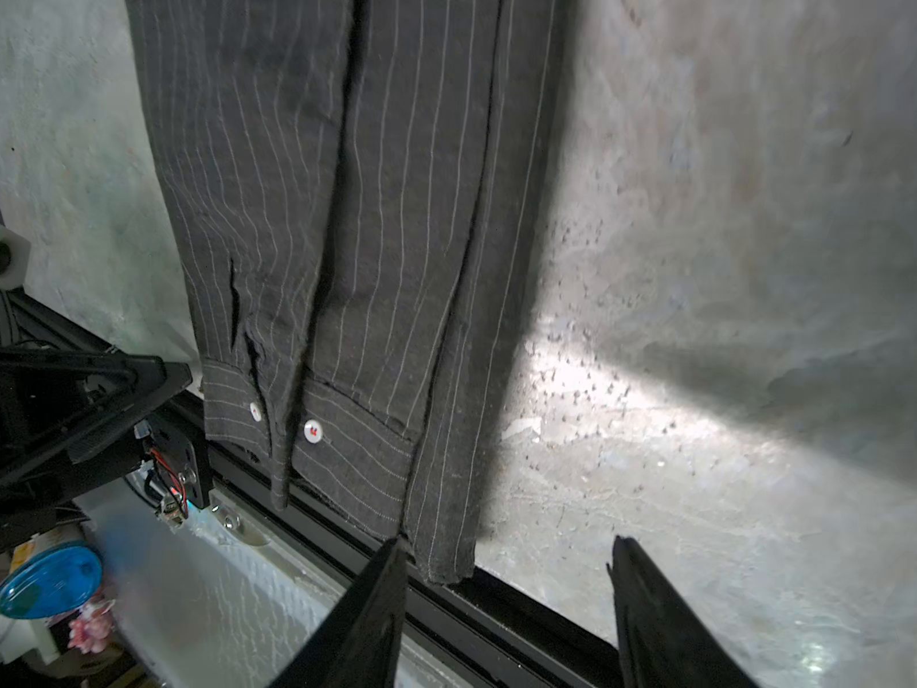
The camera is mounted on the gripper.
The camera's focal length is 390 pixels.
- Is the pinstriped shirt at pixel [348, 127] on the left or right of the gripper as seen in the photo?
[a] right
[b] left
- [b] left
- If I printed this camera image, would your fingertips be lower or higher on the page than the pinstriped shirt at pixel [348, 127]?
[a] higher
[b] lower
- [b] lower
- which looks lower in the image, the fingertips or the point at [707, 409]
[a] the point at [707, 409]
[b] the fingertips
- [b] the fingertips
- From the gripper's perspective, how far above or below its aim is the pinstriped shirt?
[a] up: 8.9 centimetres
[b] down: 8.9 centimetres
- [a] up: 8.9 centimetres
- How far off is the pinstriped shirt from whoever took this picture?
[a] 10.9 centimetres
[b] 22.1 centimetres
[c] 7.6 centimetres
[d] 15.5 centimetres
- [d] 15.5 centimetres
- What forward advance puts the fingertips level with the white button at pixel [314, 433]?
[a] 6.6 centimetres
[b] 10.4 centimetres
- [b] 10.4 centimetres
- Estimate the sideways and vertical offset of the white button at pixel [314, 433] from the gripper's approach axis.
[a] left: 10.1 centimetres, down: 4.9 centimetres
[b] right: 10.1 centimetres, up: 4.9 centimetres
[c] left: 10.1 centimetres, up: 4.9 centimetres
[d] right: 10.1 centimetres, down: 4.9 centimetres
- [a] left: 10.1 centimetres, down: 4.9 centimetres
